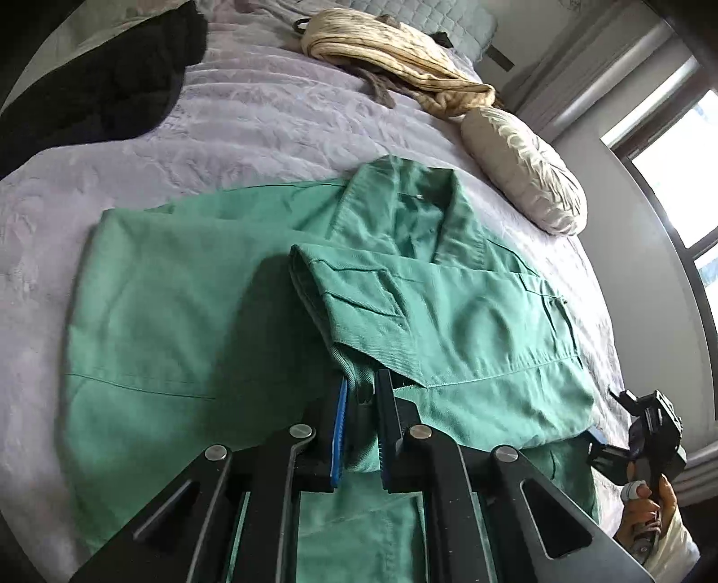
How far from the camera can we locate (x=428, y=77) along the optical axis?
1.532ft

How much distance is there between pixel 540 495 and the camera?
0.160 ft

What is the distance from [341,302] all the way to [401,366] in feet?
0.163

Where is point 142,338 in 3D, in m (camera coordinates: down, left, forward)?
(0.021, 0.126, 0.126)

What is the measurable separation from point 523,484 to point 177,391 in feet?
0.538

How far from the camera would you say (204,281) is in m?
0.155

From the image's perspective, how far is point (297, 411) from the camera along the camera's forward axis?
0.153 meters

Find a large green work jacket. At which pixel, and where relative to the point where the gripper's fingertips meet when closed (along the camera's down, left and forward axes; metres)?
(189, 314), offset (-0.028, 0.101, 0.014)

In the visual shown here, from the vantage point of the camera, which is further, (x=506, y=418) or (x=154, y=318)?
(x=506, y=418)

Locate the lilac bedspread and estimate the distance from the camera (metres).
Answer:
[269,121], 0.249 metres

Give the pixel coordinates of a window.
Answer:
[673,171]

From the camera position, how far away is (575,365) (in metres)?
0.269

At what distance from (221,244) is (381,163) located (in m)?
0.185

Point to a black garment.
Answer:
[99,90]

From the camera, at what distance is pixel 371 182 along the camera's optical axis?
0.244m

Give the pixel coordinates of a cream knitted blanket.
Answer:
[395,54]

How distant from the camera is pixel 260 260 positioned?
17.4 cm

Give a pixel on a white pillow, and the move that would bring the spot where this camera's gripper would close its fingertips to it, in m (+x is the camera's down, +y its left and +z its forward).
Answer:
(525, 166), offset (-0.285, -0.308, 0.268)

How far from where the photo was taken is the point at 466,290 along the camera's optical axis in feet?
0.767

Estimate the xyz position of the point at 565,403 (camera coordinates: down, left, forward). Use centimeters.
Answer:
(11.6, -23.9, 24.1)

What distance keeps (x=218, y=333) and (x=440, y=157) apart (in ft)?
1.320

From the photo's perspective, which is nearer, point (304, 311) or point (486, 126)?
point (304, 311)

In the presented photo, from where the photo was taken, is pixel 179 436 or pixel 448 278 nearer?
pixel 179 436
